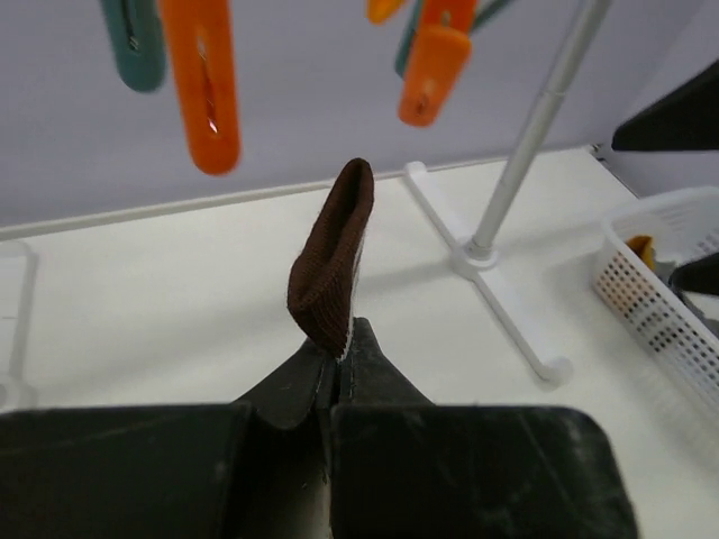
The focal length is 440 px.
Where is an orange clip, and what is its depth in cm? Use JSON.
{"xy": [198, 27], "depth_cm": 10.4}
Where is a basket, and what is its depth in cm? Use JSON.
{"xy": [680, 219], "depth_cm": 61.5}
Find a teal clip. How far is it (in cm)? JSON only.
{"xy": [130, 19], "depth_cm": 12.8}
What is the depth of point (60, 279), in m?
0.477
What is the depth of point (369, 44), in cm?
51.3
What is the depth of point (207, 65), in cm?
11.0
